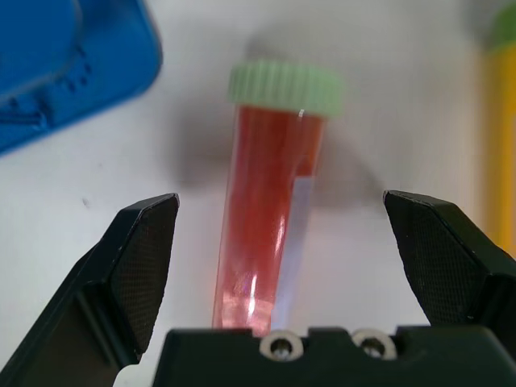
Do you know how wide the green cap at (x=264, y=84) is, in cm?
1.2 centimeters
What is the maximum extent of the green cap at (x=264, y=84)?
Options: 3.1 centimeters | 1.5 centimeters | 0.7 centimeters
3.1 centimeters
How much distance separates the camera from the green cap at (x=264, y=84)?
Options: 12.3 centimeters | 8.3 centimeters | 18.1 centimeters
8.3 centimeters
